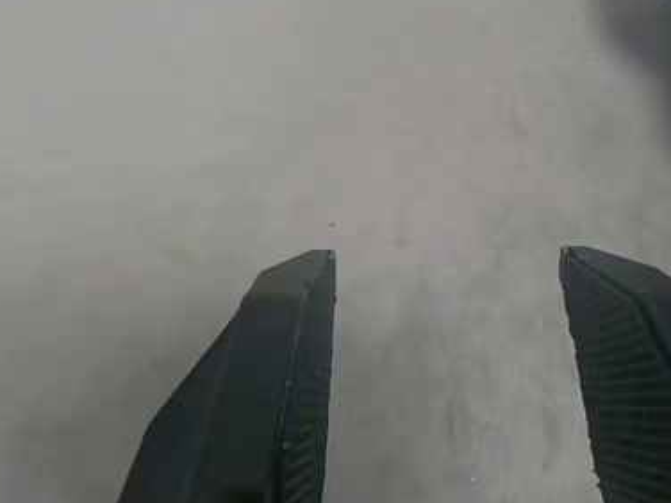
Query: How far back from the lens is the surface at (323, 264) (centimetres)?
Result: 9.7 cm.
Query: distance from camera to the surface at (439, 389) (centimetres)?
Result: 15.0 cm.
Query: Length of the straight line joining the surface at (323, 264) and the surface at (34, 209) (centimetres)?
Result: 11.1 cm.
